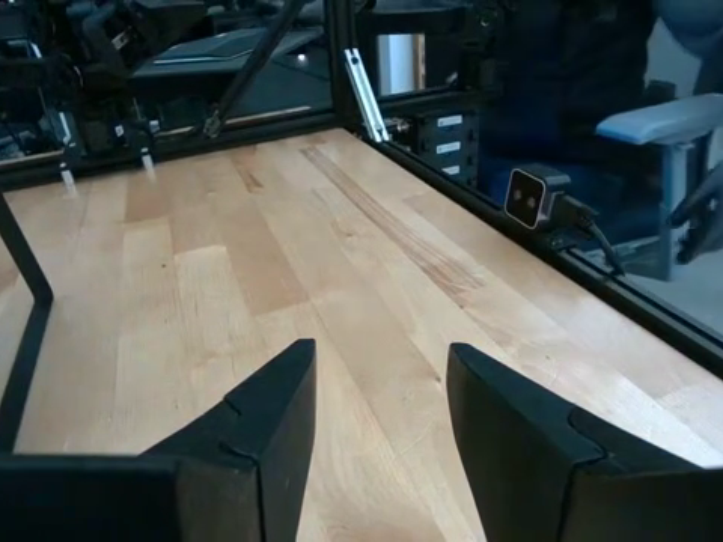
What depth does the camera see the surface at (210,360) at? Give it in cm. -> Depth: 28.7 cm.
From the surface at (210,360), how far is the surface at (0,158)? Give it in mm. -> Close to 559 mm.
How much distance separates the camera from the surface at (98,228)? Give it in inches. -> Close to 18.1 in.
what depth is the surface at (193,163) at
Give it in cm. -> Roughly 57.5 cm from the viewpoint.
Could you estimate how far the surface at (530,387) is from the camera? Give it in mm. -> Somewhere near 83 mm.
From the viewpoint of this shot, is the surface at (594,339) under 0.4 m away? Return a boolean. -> True
